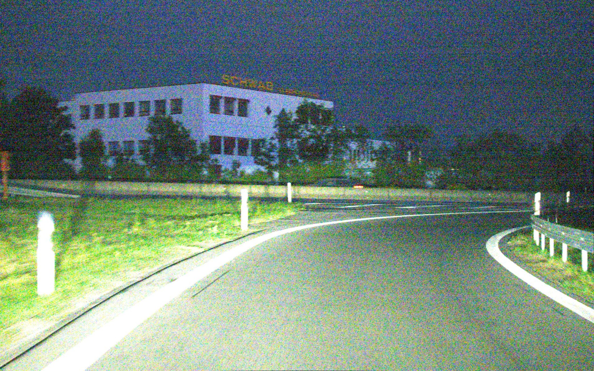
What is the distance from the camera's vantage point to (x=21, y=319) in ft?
34.5

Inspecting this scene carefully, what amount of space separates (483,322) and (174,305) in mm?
3403

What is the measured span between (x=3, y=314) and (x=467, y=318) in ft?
16.2

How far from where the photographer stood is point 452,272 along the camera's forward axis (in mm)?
17581

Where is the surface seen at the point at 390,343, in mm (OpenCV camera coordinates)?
(868, 1470, 9669)

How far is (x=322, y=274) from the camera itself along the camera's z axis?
16.3 meters

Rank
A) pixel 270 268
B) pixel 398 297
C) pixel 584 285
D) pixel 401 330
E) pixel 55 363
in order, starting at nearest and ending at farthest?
pixel 55 363 < pixel 401 330 < pixel 398 297 < pixel 584 285 < pixel 270 268

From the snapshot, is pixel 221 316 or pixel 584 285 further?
pixel 584 285

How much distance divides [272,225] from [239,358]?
65.8 feet

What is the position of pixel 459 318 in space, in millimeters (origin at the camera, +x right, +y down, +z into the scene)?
(1805, 1493, 11602)

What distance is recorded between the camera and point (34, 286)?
13551 millimetres

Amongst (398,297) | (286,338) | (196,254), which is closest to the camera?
(286,338)

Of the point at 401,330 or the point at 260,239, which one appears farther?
the point at 260,239

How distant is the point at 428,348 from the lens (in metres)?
9.70

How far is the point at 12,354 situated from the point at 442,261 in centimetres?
1220

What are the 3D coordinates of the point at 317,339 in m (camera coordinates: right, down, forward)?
(0.21, 1.46, 9.84)

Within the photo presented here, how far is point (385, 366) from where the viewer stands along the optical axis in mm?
8591

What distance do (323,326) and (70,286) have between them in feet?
12.8

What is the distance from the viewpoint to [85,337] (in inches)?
371

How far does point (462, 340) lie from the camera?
1002cm

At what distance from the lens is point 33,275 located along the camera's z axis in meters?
14.8

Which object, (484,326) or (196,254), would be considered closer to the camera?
(484,326)

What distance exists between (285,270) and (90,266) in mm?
3021
